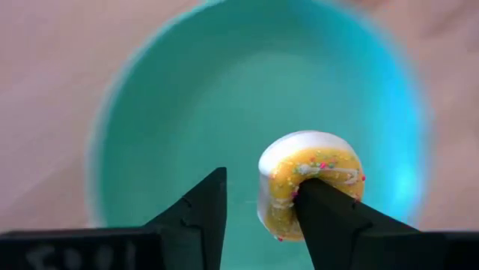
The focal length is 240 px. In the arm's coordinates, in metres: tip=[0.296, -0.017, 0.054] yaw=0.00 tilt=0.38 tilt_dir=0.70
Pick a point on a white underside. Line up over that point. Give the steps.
White underside: pixel (305, 140)
Spot straight below the gripper: (264, 179)
Error right in the picture: about 0.009 m
Error up in the picture: about 0.019 m
Picture right, in the arm's axes = (cos(yaw), sin(yaw)) = (cos(0.00), sin(0.00)) = (1.000, 0.000)
Picture up, in the arm's axes = (-sin(yaw), cos(yaw)) = (0.000, 1.000)
Move = error right * picture right + error up * picture up = 0.009 * (1.000, 0.000) + 0.019 * (0.000, 1.000) = (0.009, 0.019) m
New position = tip + move = (0.296, -0.017) + (0.009, 0.019) = (0.305, 0.002) m
Length of the move = sqrt(0.009^2 + 0.019^2) = 0.021 m
Already lined up (within 0.02 m)? 0.021 >= 0.02, so no
